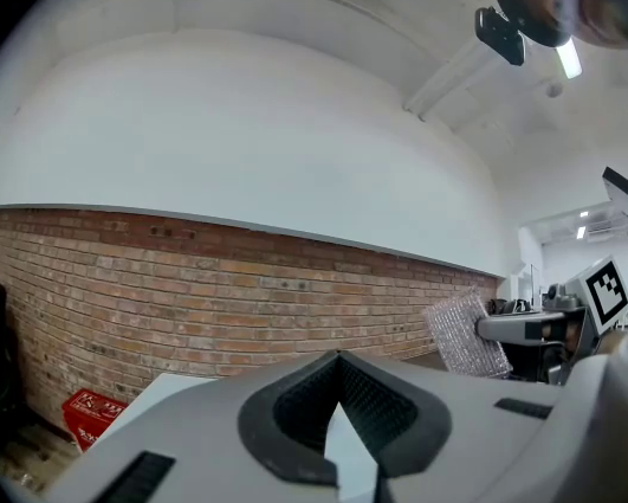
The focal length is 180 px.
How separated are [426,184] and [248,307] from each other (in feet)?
4.460

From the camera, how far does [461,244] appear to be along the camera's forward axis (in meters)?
1.128

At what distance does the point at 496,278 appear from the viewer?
1571 mm

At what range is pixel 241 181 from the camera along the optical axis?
27.60 inches

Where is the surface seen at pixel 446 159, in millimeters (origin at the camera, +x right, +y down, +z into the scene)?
(1206, -898, 1309)

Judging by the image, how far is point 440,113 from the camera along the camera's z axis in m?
1.406

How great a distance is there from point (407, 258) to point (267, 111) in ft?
3.921

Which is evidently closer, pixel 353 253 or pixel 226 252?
pixel 226 252

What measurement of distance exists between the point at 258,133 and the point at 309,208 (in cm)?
45.4

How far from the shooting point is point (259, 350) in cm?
71.6

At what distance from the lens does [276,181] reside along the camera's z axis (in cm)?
74.8

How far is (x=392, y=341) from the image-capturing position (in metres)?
0.926

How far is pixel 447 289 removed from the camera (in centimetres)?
117.7

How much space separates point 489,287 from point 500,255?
41.9 cm

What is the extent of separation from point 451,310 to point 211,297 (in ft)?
2.688

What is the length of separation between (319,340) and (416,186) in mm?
1128

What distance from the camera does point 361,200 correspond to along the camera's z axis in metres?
0.870

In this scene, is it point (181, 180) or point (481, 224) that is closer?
point (181, 180)

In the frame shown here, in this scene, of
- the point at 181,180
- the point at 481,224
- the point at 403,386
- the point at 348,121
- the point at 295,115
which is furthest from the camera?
the point at 481,224

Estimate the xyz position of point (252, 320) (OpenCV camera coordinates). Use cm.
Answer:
(-27.6, 29.8, 73.8)

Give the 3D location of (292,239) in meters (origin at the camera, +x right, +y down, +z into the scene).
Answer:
(-0.103, -0.058, 0.865)

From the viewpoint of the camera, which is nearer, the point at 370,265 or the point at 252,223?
the point at 252,223

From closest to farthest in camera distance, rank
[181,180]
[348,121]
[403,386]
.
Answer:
[403,386]
[181,180]
[348,121]
